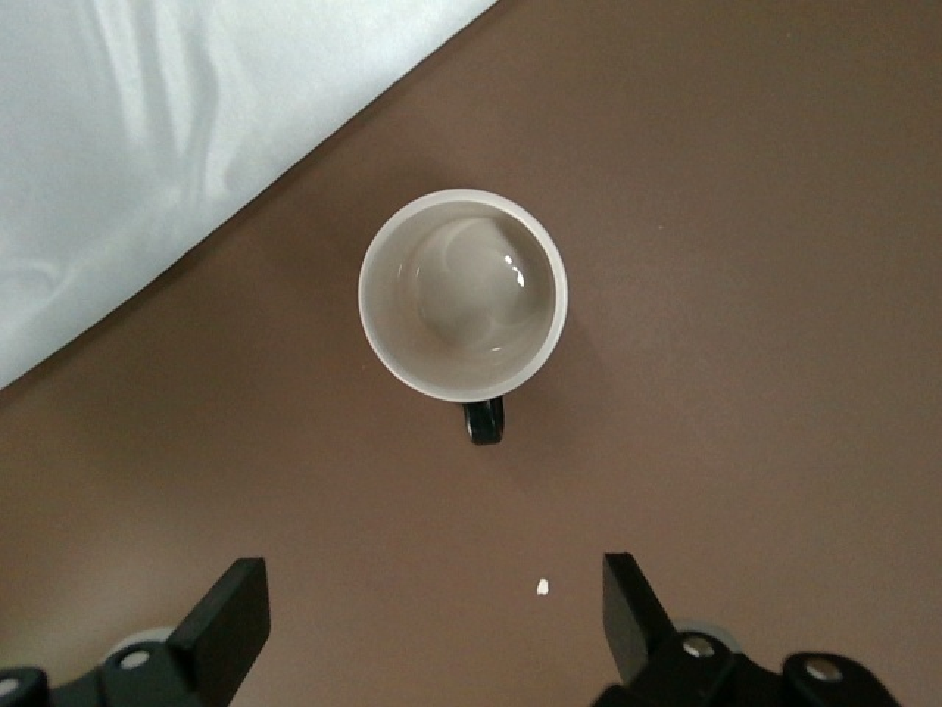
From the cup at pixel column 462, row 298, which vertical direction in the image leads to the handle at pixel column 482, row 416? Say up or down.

down

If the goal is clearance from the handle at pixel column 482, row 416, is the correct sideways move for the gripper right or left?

left

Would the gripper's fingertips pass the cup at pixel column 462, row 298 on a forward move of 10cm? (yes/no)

no

